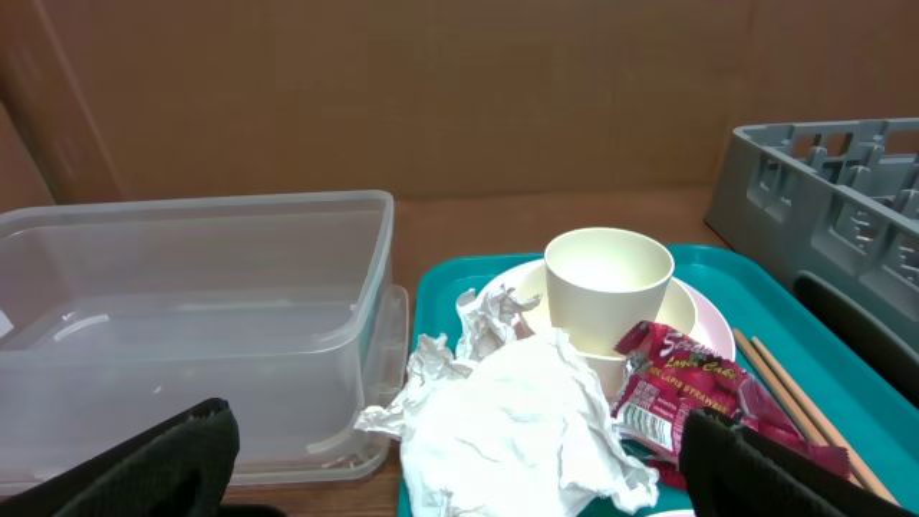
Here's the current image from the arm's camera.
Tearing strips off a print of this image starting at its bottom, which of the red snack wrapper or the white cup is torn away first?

the red snack wrapper

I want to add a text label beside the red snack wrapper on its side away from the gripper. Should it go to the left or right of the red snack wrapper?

right

